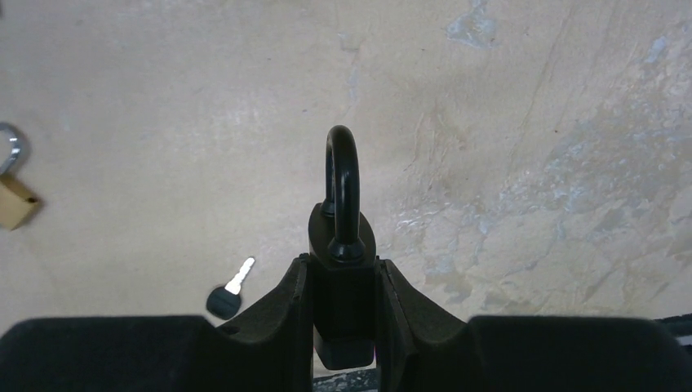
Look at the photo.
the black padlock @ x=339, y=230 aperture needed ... 2.4 cm
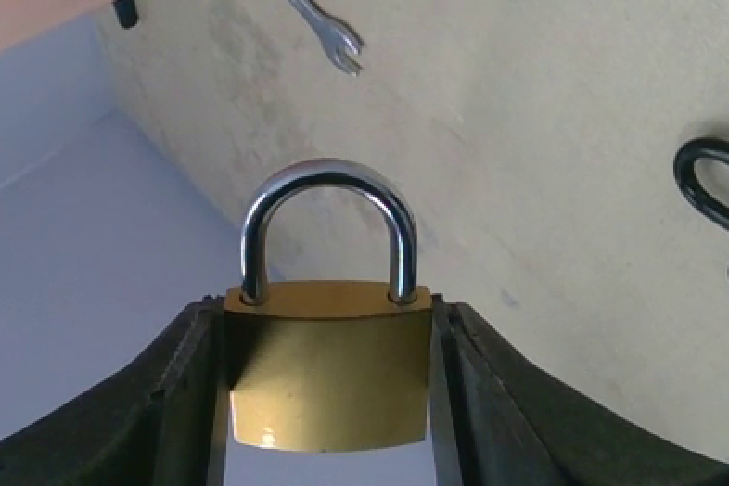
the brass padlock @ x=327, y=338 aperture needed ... 3.6 cm
